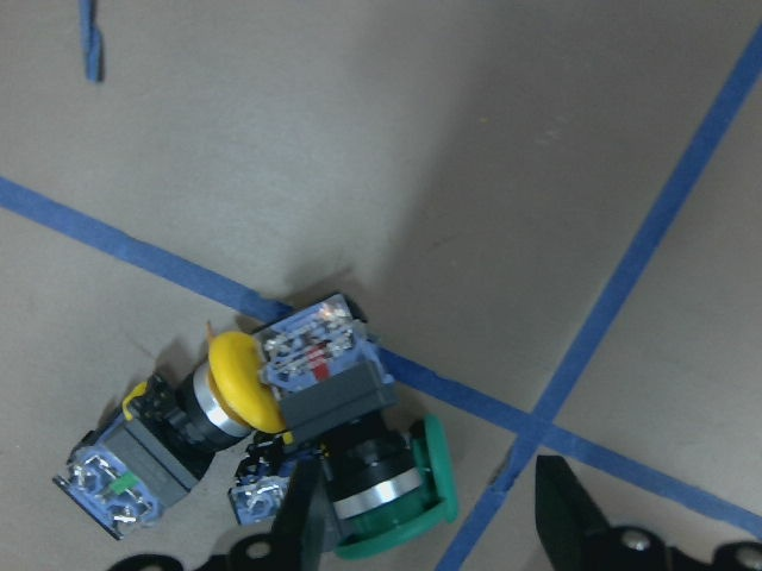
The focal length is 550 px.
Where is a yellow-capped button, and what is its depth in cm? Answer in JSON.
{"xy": [239, 381], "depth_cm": 17.6}
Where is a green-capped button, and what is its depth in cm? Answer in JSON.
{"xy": [387, 493], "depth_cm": 17.0}
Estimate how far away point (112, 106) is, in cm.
18.8
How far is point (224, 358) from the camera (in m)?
0.179
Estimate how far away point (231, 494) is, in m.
0.195
